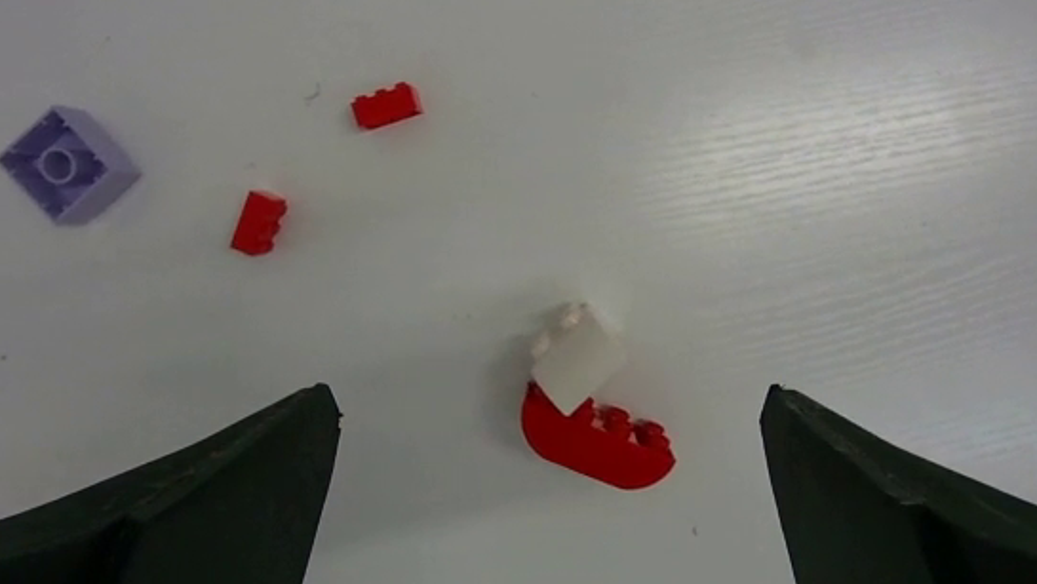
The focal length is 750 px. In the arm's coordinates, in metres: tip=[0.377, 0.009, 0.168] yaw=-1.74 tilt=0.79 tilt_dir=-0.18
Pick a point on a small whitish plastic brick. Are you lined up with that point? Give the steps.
Small whitish plastic brick: pixel (579, 356)
Where the gripper would land if it went straight down: (559, 333)
Gap right in the picture ≈ 0.007 m
Gap up in the picture ≈ -0.007 m
Picture right, in the arm's axes = (cos(yaw), sin(yaw)) = (cos(-1.74), sin(-1.74)) = (-0.168, -0.986)
Picture up, in the arm's axes = (-sin(yaw), cos(yaw)) = (0.986, -0.168)
Move = gap right · picture right + gap up · picture up = 0.007 · (-0.168, -0.986) + (-0.007) · (0.986, -0.168) = (-0.008, -0.006) m
Target = tip + move = (0.377, 0.009) + (-0.008, -0.006) = (0.369, 0.003) m
Length of the move = √((-0.008)² + (-0.006)²) = 0.010 m
Lined up (within 0.02 m)? 0.010 < 0.02, so yes
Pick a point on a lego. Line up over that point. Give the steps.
Lego: pixel (67, 162)
Where the gripper would land if it went straight down: (559, 333)
Gap right in the picture ≈ -0.182 m
Gap up in the picture ≈ 0.066 m
Picture right, in the arm's axes = (cos(yaw), sin(yaw)) = (cos(-1.74), sin(-1.74)) = (-0.168, -0.986)
Picture up, in the arm's axes = (-sin(yaw), cos(yaw)) = (0.986, -0.168)
Move = gap right · picture right + gap up · picture up = -0.182 · (-0.168, -0.986) + 0.066 · (0.986, -0.168) = (0.096, 0.168) m
Target = tip + move = (0.377, 0.009) + (0.096, 0.168) = (0.473, 0.177) m
Length of the move = √(0.096² + 0.168²) = 0.193 m
Lined up before the move (within 0.02 m)? 0.193 ≥ 0.02, so no
